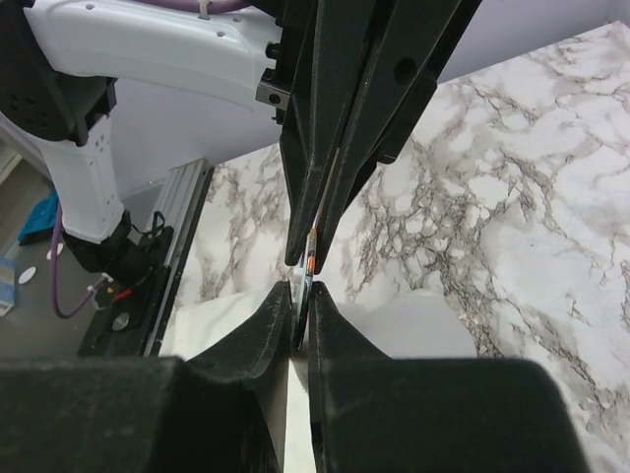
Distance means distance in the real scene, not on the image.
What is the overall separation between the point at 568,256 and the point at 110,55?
0.435 meters

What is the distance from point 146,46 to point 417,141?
1.326 ft

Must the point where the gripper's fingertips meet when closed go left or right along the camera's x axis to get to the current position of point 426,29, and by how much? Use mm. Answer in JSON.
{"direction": "right", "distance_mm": 44}

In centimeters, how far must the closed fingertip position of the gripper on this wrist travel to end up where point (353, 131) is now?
6.2

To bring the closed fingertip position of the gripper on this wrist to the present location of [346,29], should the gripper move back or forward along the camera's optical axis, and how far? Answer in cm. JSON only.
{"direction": "back", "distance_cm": 1.8}

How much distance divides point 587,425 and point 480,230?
0.688ft

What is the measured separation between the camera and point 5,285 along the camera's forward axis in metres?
0.770

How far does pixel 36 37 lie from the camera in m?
0.274

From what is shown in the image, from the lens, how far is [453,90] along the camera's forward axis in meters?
0.613

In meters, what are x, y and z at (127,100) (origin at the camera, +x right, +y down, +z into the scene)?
(-0.355, -0.258, 0.715)

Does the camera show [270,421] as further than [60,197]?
No

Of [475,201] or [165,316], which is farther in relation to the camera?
[165,316]

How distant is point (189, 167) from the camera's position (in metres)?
0.816

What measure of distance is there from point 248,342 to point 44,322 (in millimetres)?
753

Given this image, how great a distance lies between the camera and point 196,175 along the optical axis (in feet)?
2.565

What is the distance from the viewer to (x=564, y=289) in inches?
14.03

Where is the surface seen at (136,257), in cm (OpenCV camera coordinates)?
(-27.7, 2.9, 58.9)

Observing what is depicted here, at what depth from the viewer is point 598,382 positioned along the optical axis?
30.1cm

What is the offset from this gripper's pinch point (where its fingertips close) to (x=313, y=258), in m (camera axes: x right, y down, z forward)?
(0.005, -0.012, -0.009)

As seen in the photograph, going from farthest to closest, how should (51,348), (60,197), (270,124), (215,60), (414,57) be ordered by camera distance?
(270,124) → (51,348) → (60,197) → (215,60) → (414,57)

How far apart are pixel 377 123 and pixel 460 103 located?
0.512m

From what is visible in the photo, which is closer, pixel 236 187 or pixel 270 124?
pixel 236 187

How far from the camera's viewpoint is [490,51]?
633 millimetres

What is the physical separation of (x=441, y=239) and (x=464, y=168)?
4.67 inches

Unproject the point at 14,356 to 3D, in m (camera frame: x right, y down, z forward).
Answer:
(-0.511, 0.198, 0.643)

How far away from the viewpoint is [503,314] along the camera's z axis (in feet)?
1.195

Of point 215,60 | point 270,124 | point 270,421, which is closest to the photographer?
point 270,421
